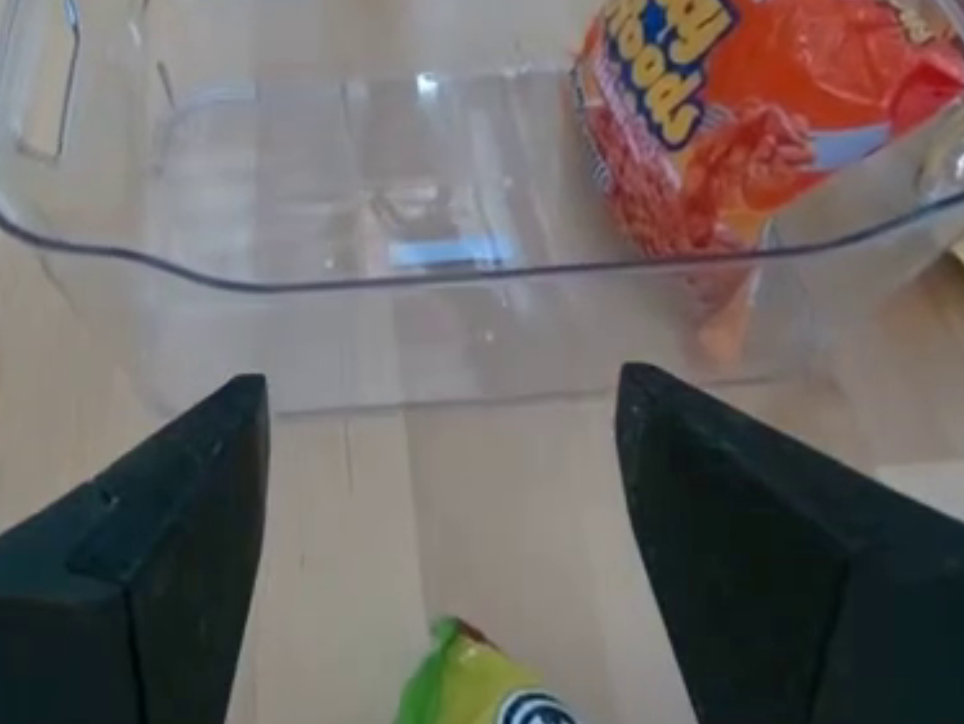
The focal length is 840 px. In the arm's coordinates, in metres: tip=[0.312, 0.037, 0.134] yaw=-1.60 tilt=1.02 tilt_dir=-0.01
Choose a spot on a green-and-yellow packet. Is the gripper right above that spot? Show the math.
Green-and-yellow packet: at (491, 694)
Going straight down, the gripper lands at: (423, 653)
Offset right in the picture ~ 0.013 m
Offset up in the picture ~ -0.018 m
Picture right, in the arm's axes = (cos(yaw), sin(yaw)) = (cos(-1.60), sin(-1.60)) = (-0.029, -1.000)
Picture up, in the arm's axes = (-sin(yaw), cos(yaw)) = (1.000, -0.029)
Move = offset right * picture right + offset up * picture up = 0.013 * (-0.029, -1.000) + (-0.018) * (1.000, -0.029) = (-0.018, -0.012) m
New position = tip + move = (0.312, 0.037) + (-0.018, -0.012) = (0.294, 0.025) m
Distance to move = sqrt((-0.018)**2 + (-0.012)**2) = 0.022 m
Lined up (within 0.02 m)? 0.022 >= 0.02, so no
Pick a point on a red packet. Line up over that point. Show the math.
Red packet: at (746, 42)
Going straight down, the gripper lands at: (423, 653)
Offset right in the picture ~ 0.097 m
Offset up in the picture ~ 0.142 m
Picture right, in the arm's axes = (cos(yaw), sin(yaw)) = (cos(-1.60), sin(-1.60)) = (-0.029, -1.000)
Picture up, in the arm's axes = (-sin(yaw), cos(yaw)) = (1.000, -0.029)
Move = offset right * picture right + offset up * picture up = 0.097 * (-0.029, -1.000) + 0.142 * (1.000, -0.029) = (0.139, -0.101) m
New position = tip + move = (0.312, 0.037) + (0.139, -0.101) = (0.451, -0.064) m
Distance to move = sqrt(0.139**2 + (-0.101)**2) = 0.172 m
Lined up before moving (within 0.02 m)? 0.172 >= 0.02, so no
